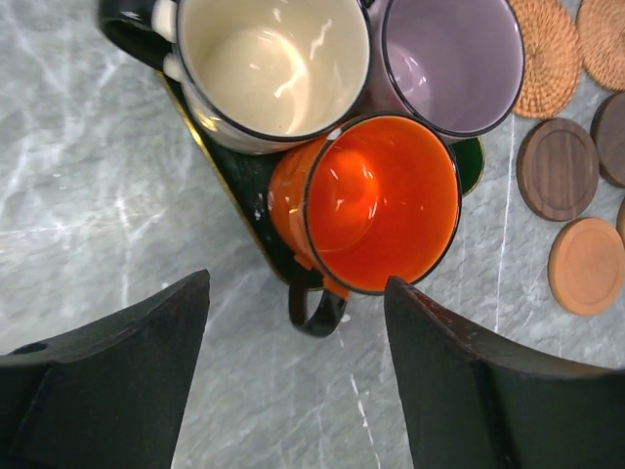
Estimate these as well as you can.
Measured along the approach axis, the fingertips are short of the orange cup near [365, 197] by 0.106 m.
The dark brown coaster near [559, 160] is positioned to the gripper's right.
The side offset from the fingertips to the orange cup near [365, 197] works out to 0.042 m right.
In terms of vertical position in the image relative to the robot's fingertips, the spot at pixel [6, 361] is further down.
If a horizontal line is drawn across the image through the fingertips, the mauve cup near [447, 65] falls above it.
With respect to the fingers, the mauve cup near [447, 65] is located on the right.
